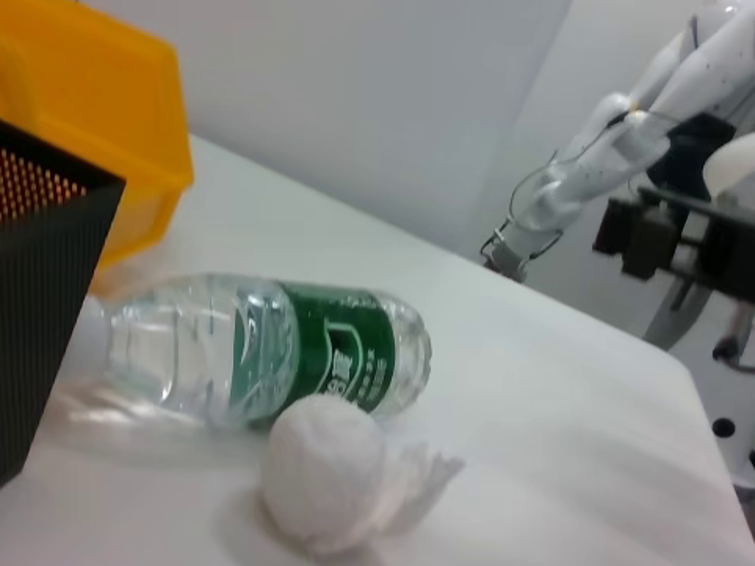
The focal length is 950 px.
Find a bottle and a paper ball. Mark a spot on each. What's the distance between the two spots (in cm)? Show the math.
Bottle: pixel (274, 345), depth ≈ 38.3 cm
Paper ball: pixel (328, 469), depth ≈ 32.9 cm
Difference across the image ≈ 3.9 cm
Depth difference = 38.3 - 32.9 = 5.4 cm
Straight-line distance = √(difference across the image² + depth difference²) = √(3.9² + 5.4²) = 6.7 cm
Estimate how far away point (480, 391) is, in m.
0.544
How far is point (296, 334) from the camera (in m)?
0.388
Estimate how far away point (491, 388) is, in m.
0.552
